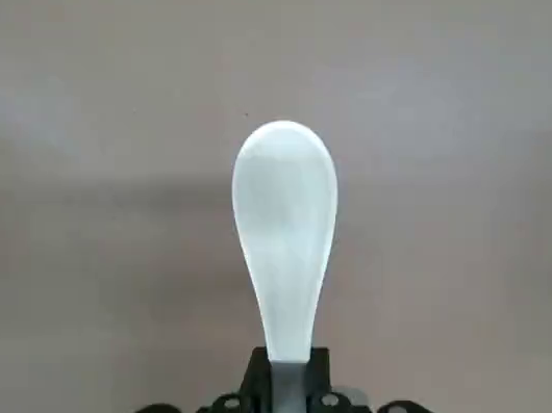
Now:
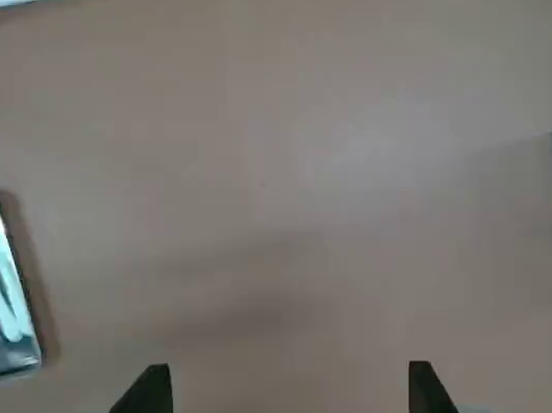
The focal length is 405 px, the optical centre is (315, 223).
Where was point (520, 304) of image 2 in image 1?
[540, 337]
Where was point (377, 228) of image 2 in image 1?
[386, 205]
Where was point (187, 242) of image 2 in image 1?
[137, 171]
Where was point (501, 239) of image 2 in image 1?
[539, 254]
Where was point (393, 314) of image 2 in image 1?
[380, 317]
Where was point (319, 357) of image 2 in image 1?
hidden
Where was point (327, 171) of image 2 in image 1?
[338, 115]
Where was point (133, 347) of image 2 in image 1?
[47, 289]
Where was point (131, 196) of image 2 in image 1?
[72, 93]
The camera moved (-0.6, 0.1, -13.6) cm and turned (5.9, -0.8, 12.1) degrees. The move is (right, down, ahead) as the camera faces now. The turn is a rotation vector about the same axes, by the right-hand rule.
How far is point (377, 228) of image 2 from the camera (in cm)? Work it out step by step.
Match in image 1: (386, 205)
Lens distortion: small
Corrected for the turn = (386, 205) rotated by (-5.9, 0.8, -12.1) degrees = (391, 231)
Disparity in x = 391 - 377 = 14 px
Pixels from centre = 391 - 315 = 76 px
Depth = (focal length × move right - pixels from centre × move ahead) / disparity = (405 × (-0.6) - 76 × (-13.6)) / 14 = (-243 - (-1033.6)) / 14 = 790.6 / 14 = 56.5 cm
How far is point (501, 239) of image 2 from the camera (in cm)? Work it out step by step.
Match in image 1: (539, 254)
Lens distortion: small
Corrected for the turn = (539, 254) rotated by (-5.9, 0.8, -12.1) degrees = (554, 247)
Disparity in x = 554 - 501 = 53 px
Pixels from centre = 554 - 315 = 239 px
Depth = (focal length × move right - pixels from centre × move ahead) / disparity = (405 × (-0.6) - 239 × (-13.6)) / 53 = (-243 - (-3250.4)) / 53 = 3007.4 / 53 = 56.7 cm
